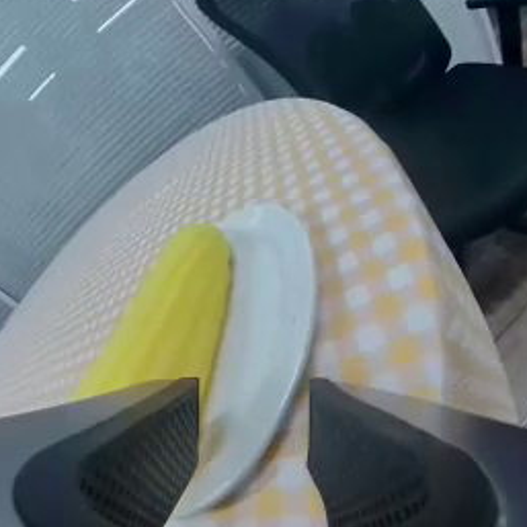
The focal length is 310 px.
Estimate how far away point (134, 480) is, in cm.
6.7
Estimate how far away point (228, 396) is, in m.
0.130
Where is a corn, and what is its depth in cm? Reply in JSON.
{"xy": [169, 331], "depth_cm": 13.4}
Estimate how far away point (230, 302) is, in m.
0.174
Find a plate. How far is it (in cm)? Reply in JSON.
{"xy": [265, 349], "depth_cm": 13.6}
